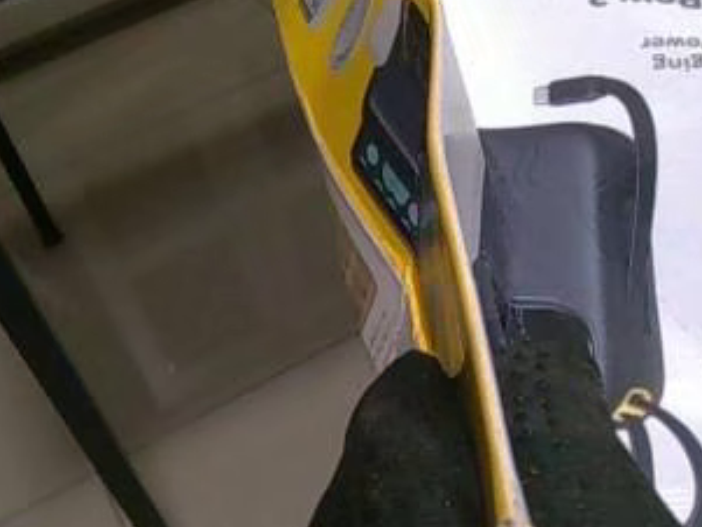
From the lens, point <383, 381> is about 0.090 m away.
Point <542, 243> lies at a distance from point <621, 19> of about 0.048 m.
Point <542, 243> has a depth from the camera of 0.118 m.
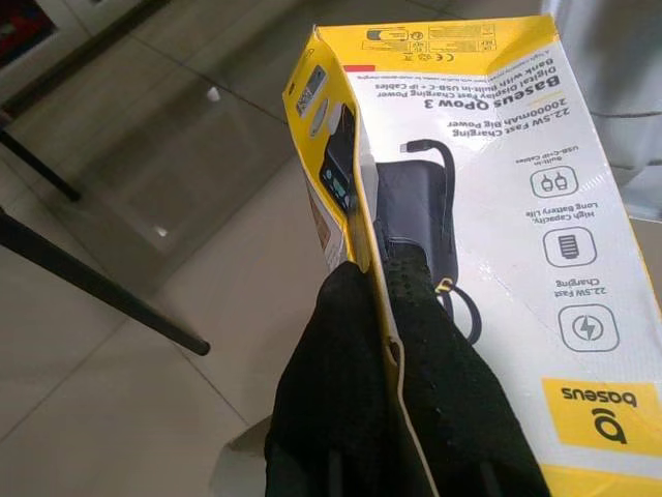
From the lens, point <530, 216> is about 0.118 m away.
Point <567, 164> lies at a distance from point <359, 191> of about 0.062 m.
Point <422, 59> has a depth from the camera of 0.158 m.
